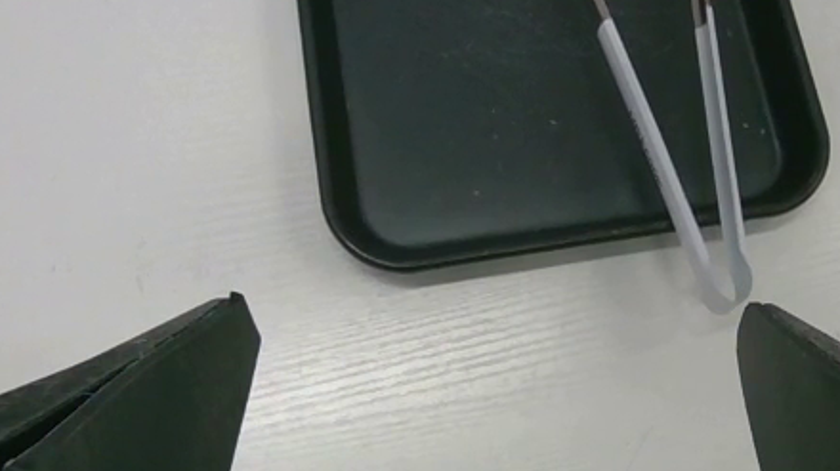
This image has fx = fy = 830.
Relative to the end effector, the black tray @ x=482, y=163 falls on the left.
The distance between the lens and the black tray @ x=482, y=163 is 40.1cm.
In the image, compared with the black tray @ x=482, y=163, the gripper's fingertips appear lower.
